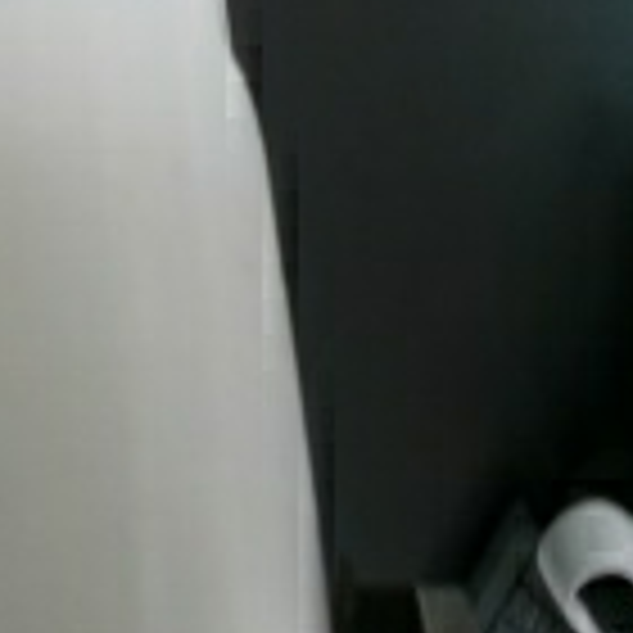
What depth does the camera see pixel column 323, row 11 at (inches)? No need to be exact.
13 inches
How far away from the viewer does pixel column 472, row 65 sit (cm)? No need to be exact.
37 centimeters
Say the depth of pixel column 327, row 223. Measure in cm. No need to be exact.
36 centimeters
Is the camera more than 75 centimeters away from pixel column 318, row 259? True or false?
false
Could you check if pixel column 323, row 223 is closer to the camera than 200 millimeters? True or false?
false
